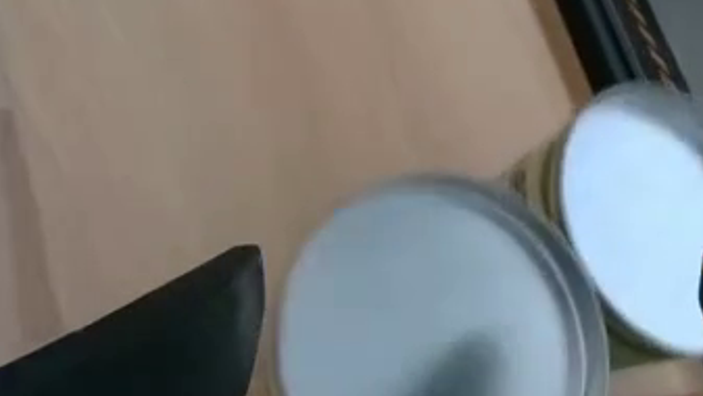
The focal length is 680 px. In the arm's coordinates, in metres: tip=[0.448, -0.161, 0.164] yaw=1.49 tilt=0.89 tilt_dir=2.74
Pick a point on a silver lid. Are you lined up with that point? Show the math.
Silver lid: at (441, 347)
Spot straight below the gripper: (434, 306)
Error right in the image: about 0.002 m
Error up in the image: about -0.008 m
Image right, in the arm's axes = (cos(yaw), sin(yaw)) = (cos(1.49), sin(1.49)) = (0.081, 0.997)
Image up, in the arm's axes = (-sin(yaw), cos(yaw)) = (-0.997, 0.081)
Move = error right * image right + error up * image up = 0.002 * (0.081, 0.997) + (-0.008) * (-0.997, 0.081) = (0.008, 0.001) m
New position = tip + move = (0.448, -0.161) + (0.008, 0.001) = (0.456, -0.160) m
Length of the move = sqrt(0.008^2 + 0.001^2) = 0.008 m
Lined up (within 0.02 m)? 0.008 < 0.02, so yes
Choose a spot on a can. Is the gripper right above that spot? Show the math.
Can: at (639, 180)
Spot straight below the gripper: (434, 306)
Error right in the image: about 0.057 m
Error up in the image: about 0.038 m
Image right, in the arm's axes = (cos(yaw), sin(yaw)) = (cos(1.49), sin(1.49)) = (0.081, 0.997)
Image up, in the arm's axes = (-sin(yaw), cos(yaw)) = (-0.997, 0.081)
Move = error right * image right + error up * image up = 0.057 * (0.081, 0.997) + 0.038 * (-0.997, 0.081) = (-0.033, 0.060) m
New position = tip + move = (0.448, -0.161) + (-0.033, 0.060) = (0.415, -0.101) m
Length of the move = sqrt((-0.033)^2 + 0.060^2) = 0.068 m
Lined up (within 0.02 m)? 0.068 >= 0.02, so no
